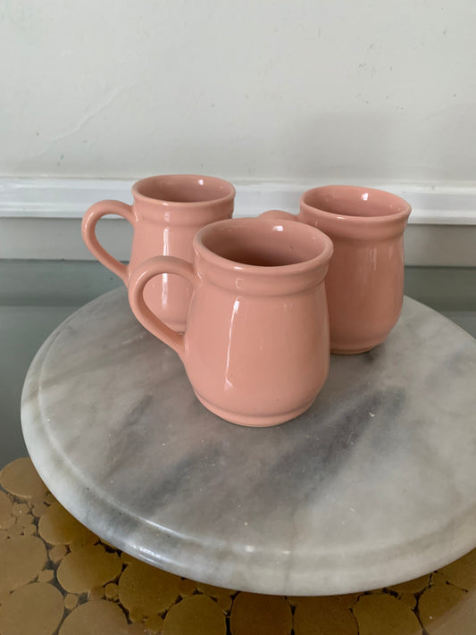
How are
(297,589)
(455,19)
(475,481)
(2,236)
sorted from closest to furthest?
1. (297,589)
2. (475,481)
3. (455,19)
4. (2,236)

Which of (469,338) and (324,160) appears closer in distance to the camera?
(469,338)

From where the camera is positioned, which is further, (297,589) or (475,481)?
(475,481)

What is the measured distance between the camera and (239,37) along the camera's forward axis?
55 centimetres

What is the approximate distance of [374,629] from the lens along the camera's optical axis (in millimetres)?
290

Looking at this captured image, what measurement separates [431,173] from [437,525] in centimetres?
51

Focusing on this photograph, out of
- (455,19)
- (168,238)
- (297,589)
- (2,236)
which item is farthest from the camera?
(2,236)

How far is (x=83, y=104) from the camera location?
59 cm

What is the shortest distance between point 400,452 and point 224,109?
0.45m

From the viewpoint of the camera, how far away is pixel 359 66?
1.89 ft

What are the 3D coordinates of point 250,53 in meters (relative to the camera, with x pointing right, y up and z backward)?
(0.01, 0.30, -0.56)

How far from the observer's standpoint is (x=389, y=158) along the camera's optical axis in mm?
638

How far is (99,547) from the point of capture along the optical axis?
33 centimetres

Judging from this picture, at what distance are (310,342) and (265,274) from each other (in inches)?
2.4

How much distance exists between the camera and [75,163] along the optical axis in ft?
2.06

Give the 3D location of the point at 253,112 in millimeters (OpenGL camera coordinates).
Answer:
(18, 250, -598)

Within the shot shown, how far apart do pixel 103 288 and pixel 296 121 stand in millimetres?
342

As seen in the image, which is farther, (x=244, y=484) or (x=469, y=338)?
(x=469, y=338)

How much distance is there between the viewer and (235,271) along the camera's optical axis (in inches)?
10.9

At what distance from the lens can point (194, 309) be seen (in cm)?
32

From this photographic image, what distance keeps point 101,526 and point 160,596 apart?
66 millimetres

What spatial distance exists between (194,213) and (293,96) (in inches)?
11.8

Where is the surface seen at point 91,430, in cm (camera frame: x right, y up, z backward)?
(-10, -8, -33)
